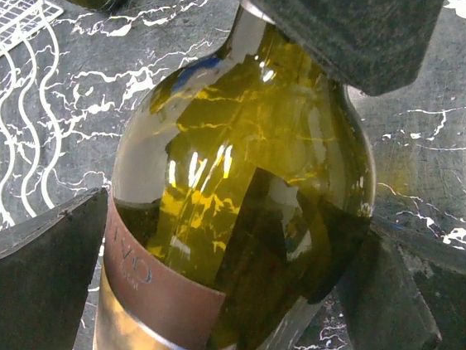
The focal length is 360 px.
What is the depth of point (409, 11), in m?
0.063
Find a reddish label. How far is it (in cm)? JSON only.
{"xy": [174, 304], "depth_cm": 8.5}
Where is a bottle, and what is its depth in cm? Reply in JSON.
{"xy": [242, 192], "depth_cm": 7.8}
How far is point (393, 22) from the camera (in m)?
0.063
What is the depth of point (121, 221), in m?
0.092
